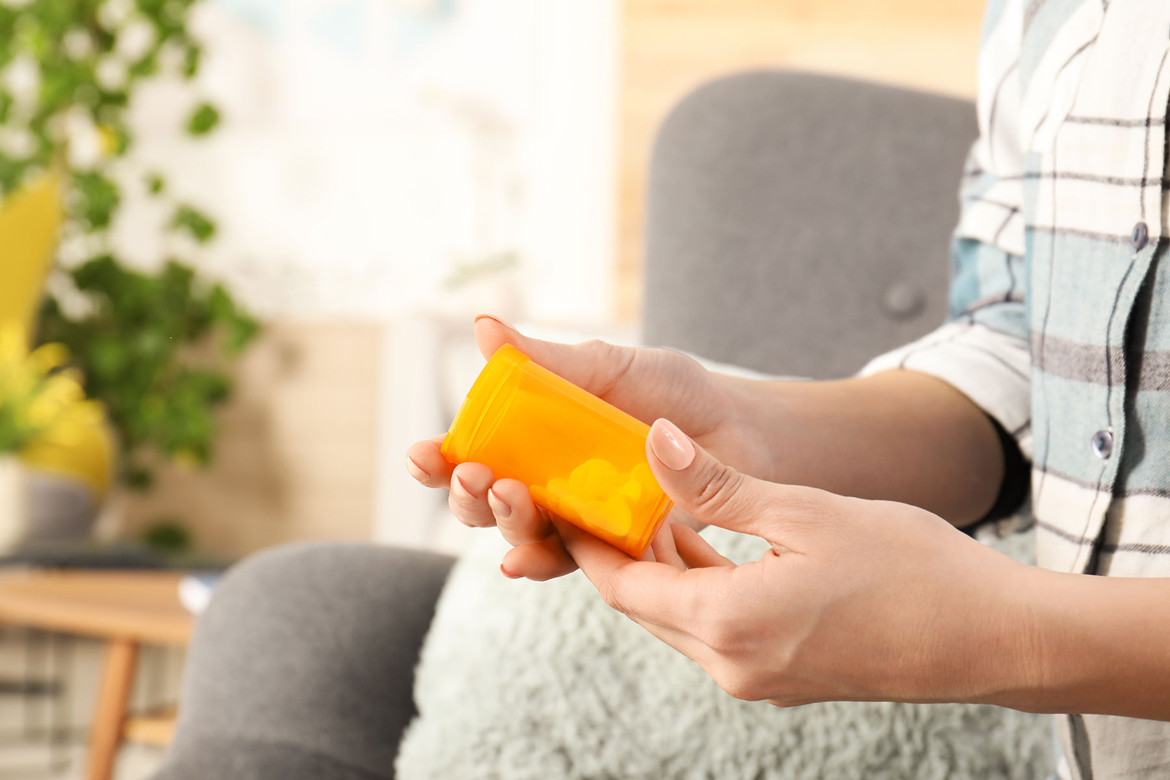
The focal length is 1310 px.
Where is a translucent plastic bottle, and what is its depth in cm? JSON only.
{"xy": [561, 450], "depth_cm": 39.4}
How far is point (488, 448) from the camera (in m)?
0.397
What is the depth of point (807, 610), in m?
0.362
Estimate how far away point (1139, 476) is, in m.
0.447
